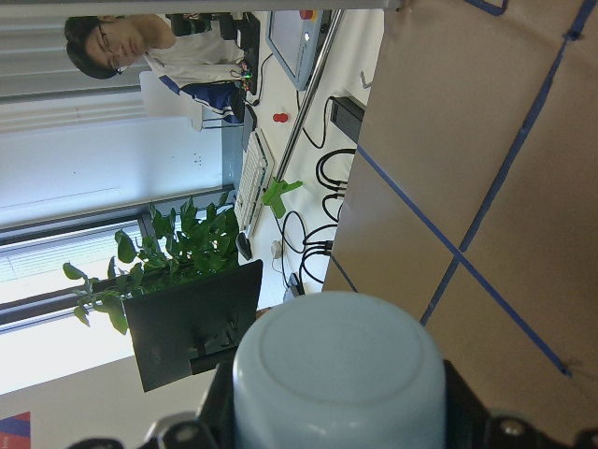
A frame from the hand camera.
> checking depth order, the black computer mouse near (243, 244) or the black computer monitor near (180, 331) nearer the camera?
The black computer monitor.
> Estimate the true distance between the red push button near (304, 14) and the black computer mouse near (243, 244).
97.6 cm.
